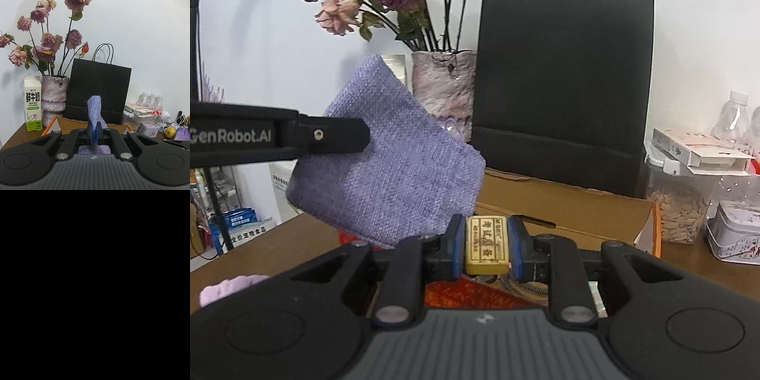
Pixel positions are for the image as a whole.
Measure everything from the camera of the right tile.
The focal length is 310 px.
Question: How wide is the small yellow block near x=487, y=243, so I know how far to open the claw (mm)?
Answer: roughly 15 millimetres

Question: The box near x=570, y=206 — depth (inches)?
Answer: roughly 16.5 inches

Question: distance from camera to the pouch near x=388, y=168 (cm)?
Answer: roughly 18.0 centimetres

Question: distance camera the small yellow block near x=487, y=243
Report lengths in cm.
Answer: roughly 10.5 centimetres

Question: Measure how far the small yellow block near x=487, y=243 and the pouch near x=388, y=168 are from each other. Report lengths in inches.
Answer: roughly 3.8 inches

